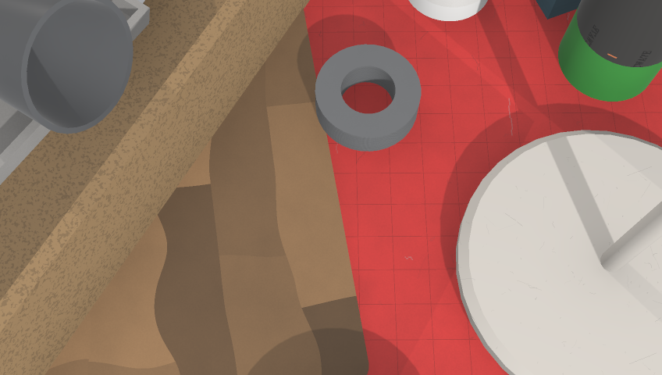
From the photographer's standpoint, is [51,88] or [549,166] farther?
[549,166]

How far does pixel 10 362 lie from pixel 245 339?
0.116 meters

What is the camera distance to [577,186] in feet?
1.410

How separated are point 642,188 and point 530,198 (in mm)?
64

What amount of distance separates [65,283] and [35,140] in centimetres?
8.3

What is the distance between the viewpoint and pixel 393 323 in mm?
418

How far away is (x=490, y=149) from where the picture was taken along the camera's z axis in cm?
45.8

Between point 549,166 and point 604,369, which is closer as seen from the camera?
point 604,369

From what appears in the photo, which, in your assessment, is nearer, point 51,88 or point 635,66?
point 51,88

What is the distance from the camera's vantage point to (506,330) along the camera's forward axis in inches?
15.70

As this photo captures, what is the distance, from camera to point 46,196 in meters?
0.443

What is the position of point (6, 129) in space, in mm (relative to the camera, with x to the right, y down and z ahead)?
(-172, -31, 409)

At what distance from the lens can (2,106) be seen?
0.414m

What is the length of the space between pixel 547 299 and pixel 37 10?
0.945 feet

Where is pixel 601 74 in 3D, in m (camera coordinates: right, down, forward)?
(0.158, -0.066, 0.449)

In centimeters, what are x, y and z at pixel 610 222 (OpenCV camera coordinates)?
(15.3, 1.9, 42.2)

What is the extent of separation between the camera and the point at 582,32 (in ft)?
1.442

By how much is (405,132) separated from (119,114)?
17.2 centimetres

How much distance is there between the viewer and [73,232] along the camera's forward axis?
1.176ft

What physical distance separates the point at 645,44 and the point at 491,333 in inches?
6.90

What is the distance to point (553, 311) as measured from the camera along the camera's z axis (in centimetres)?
40.3
